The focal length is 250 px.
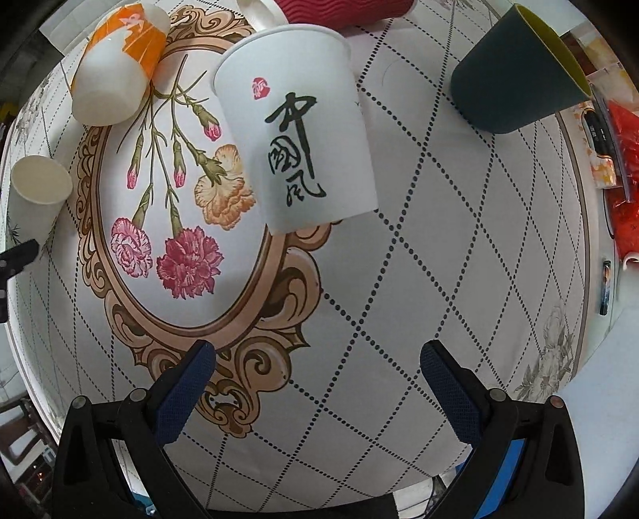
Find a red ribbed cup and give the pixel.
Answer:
(343, 12)

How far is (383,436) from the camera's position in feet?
0.71

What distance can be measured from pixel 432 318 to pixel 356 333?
7.5 centimetres

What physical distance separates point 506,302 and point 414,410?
160 millimetres

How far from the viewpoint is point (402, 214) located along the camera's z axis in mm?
195

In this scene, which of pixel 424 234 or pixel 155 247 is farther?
pixel 424 234

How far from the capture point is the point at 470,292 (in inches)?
8.37

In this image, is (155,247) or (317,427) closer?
(155,247)

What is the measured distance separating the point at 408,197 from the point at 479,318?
0.15 m

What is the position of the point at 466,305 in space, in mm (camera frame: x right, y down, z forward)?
(149, 34, 214)

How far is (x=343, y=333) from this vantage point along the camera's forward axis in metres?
0.20

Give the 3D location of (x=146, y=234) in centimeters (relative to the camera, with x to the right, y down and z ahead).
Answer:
(-13.5, -2.9, 15.7)

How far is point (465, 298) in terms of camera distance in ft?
0.70

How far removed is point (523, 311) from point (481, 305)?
8.8 cm

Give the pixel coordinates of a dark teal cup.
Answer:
(515,72)

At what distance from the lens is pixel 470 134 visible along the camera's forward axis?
192 millimetres

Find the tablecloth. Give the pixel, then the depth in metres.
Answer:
(120, 303), 0.162 metres

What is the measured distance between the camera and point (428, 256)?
0.20m

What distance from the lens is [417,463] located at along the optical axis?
235 millimetres
